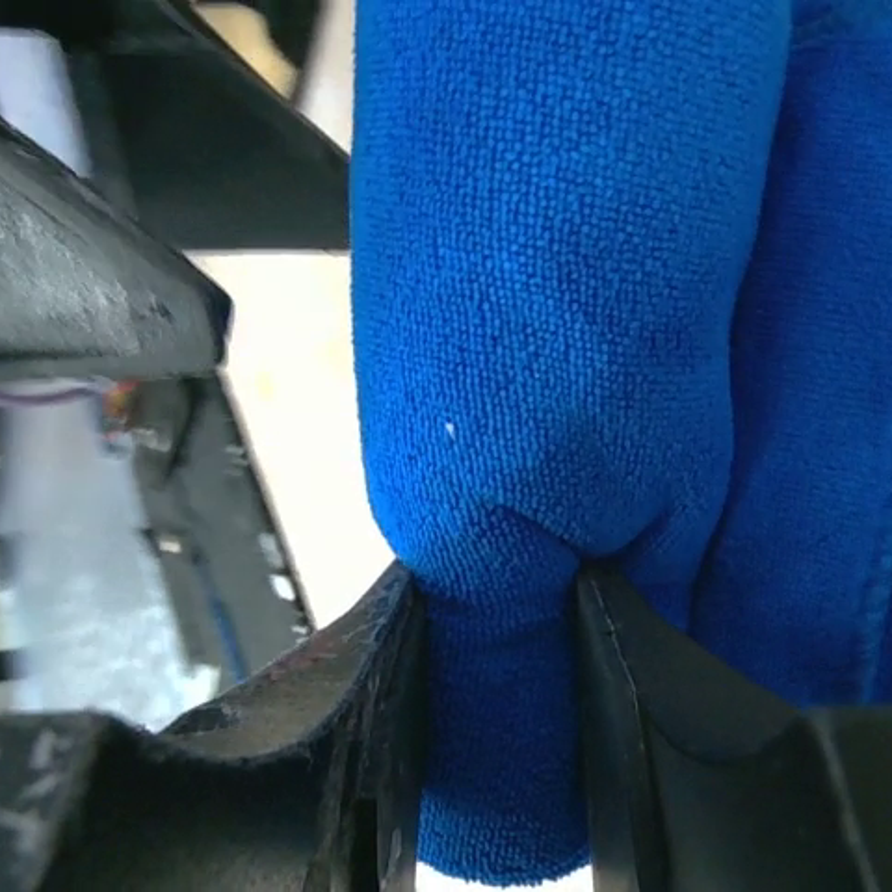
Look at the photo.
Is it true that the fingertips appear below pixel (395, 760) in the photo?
No.
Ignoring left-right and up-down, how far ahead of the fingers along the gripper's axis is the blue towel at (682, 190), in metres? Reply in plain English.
The blue towel: 0.010 meters.
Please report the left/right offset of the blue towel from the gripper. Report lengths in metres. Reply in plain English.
0.023 meters right, more or less.
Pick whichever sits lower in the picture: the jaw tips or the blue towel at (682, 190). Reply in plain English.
The jaw tips are lower in the picture.
